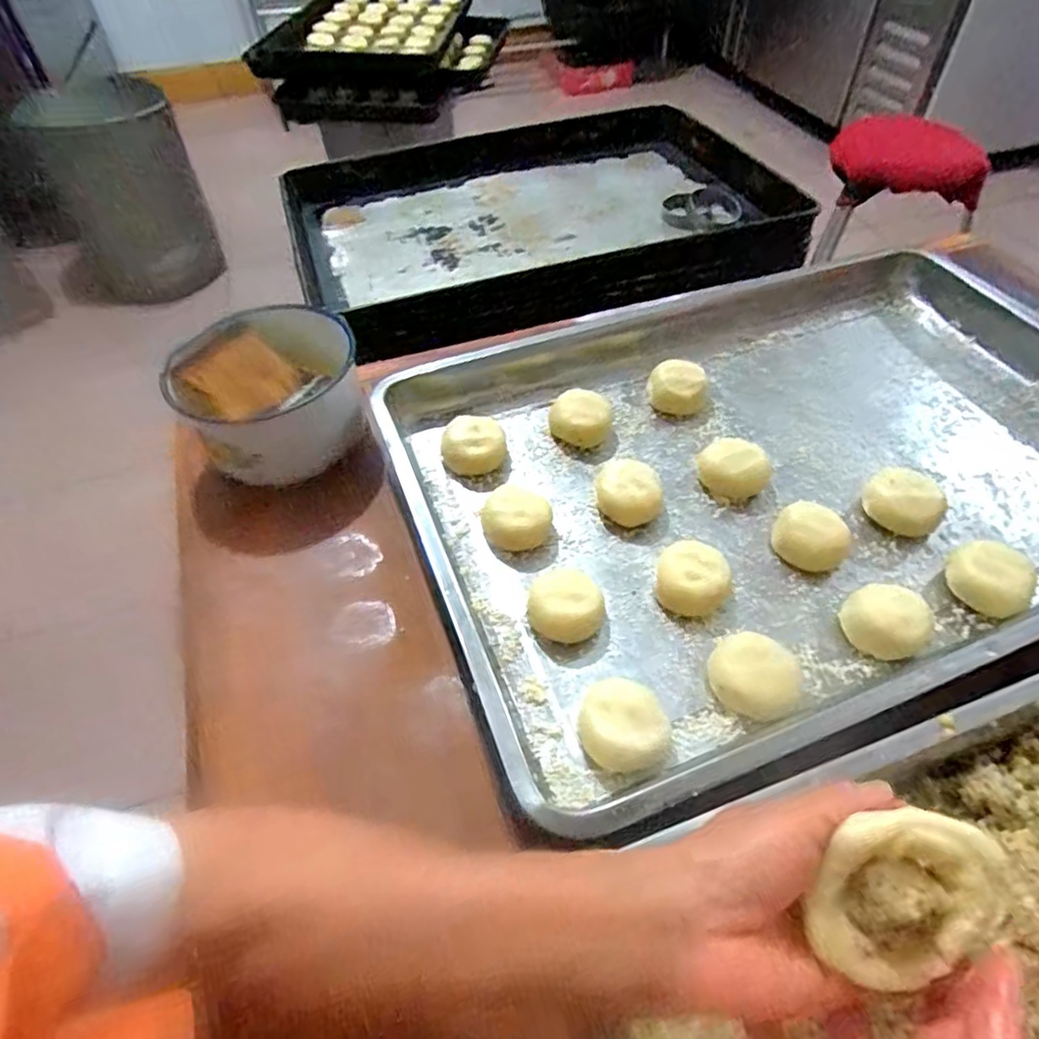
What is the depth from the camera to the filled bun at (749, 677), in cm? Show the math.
Edge pixels: (706, 678), (803, 678)
True span parallel to the image plane ≈ 6.0 cm
Apparent span = 803 - 706 = 97 px
Focal length ≈ 640 px
Distance = focal length · true span / apparent span = 640 · 6.0 / 97 = 39.6 cm
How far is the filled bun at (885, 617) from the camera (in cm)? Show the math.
Edge pixels: (838, 621), (934, 621)
True span parallel to the image plane ≈ 6.4 cm
Apparent span = 934 - 838 = 96 px
Distance = focal length · true span / apparent span = 640 · 6.4 / 96 = 42.7 cm
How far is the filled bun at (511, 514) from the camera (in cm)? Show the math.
Edge pixels: (479, 517), (553, 517)
True span parallel to the image plane ≈ 5.6 cm
Apparent span = 553 - 479 = 74 px
Distance = focal length · true span / apparent span = 640 · 5.6 / 74 = 48.4 cm
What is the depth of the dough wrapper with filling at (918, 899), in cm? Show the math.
Edge pixels: (802, 901), (1010, 901)
True span parallel to the image plane ≈ 7.9 cm
Apparent span = 1010 - 802 = 208 px
Distance = focal length · true span / apparent span = 640 · 7.9 / 208 = 24.3 cm
